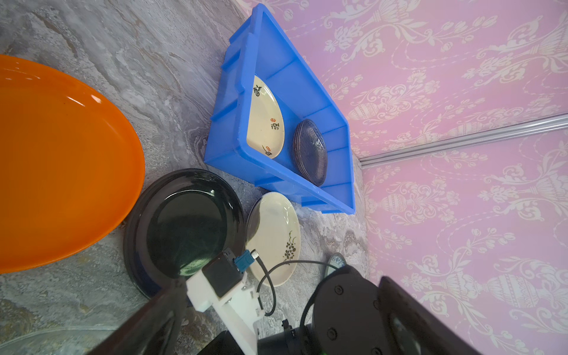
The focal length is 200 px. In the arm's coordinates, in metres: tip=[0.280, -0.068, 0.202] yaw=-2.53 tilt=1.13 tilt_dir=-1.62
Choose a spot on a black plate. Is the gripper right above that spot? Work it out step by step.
Black plate: at (184, 227)
Spot straight below the gripper: (143, 267)
Offset right in the picture ~ 0.041 m
Offset up in the picture ~ 0.039 m
Picture right, in the arm's axes = (cos(yaw), sin(yaw)) = (cos(-2.53), sin(-2.53)) = (-0.819, -0.574)
Picture up, in the arm's axes = (-sin(yaw), cos(yaw)) = (0.574, -0.819)
Move = offset right * picture right + offset up * picture up = 0.041 * (-0.819, -0.574) + 0.039 * (0.574, -0.819) = (-0.011, -0.055) m
Goal = tip + move = (0.280, -0.068) + (-0.011, -0.055) = (0.269, -0.123) m
Length of the move = sqrt((-0.011)**2 + (-0.055)**2) = 0.056 m
Lined up (within 0.02 m)? 0.056 >= 0.02, so no
